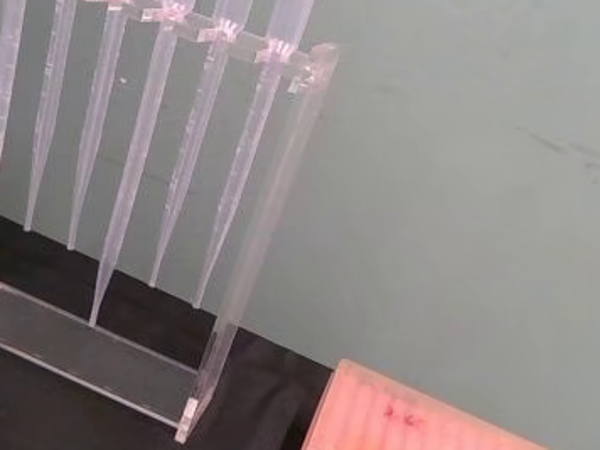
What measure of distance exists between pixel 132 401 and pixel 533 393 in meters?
0.54

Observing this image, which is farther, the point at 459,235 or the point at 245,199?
the point at 459,235

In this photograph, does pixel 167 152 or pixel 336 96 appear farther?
pixel 167 152

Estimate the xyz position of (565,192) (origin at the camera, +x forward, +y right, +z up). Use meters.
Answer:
(0.661, 0.249, 0.028)

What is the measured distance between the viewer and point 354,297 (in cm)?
74.3

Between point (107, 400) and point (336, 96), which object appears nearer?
point (107, 400)

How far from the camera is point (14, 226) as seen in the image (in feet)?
1.44

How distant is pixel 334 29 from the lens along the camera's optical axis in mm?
656

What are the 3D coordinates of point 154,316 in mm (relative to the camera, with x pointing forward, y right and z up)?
(409, -92, -57)

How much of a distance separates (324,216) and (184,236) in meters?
0.17

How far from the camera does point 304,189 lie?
0.71 metres

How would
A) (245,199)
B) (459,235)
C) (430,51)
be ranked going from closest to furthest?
(245,199)
(430,51)
(459,235)

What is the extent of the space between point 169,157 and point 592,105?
420 mm

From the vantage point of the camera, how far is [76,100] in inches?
29.20

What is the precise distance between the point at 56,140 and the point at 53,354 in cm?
49.2

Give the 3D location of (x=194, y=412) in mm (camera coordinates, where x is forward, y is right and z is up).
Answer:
(315, -51, -92)

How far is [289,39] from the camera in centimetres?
27.0

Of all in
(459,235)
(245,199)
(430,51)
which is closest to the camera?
(245,199)

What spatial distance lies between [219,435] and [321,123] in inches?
16.54

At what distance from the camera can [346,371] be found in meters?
0.32

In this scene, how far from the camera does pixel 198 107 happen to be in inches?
11.24

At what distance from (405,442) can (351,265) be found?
448mm

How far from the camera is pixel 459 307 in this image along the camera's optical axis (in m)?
0.72
